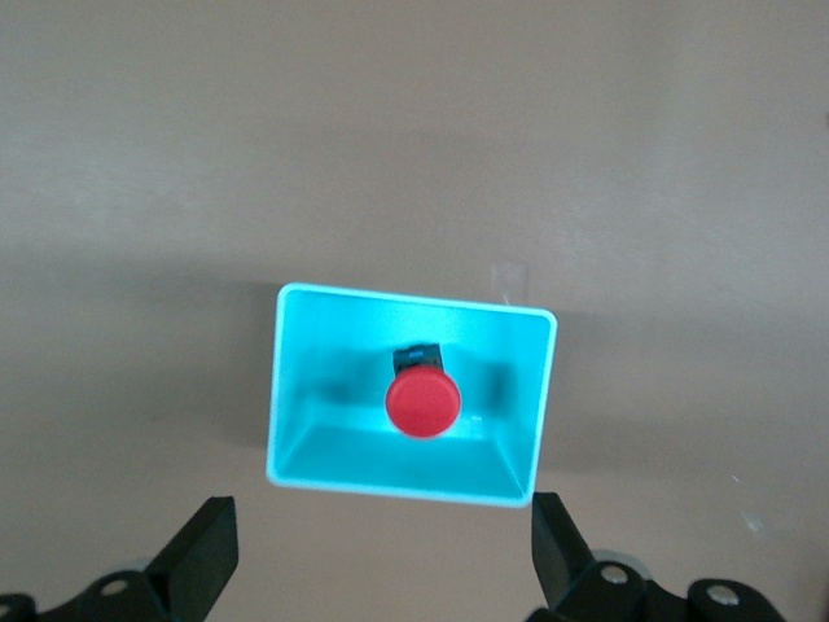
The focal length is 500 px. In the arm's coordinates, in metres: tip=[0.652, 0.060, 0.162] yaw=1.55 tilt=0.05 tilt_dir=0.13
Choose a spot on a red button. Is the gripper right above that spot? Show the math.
Red button: at (421, 398)
Where the gripper would land: (396, 415)
Gap right in the image ≈ 0.013 m
Gap up in the image ≈ 0.008 m
Image right, in the arm's axes = (cos(yaw), sin(yaw)) = (cos(1.55), sin(1.55)) = (0.021, 1.000)
Image up, in the arm's axes = (-sin(yaw), cos(yaw)) = (-1.000, 0.021)
Move = gap right × image right + gap up × image up = 0.013 × (0.021, 1.000) + 0.008 × (-1.000, 0.021) = (-0.008, 0.013) m
Target = tip + move = (0.652, 0.060) + (-0.008, 0.013) = (0.644, 0.073) m
Length of the move = √((-0.008)² + 0.013²) = 0.015 m
Lined up (within 0.02 m)? 0.015 < 0.02, so yes
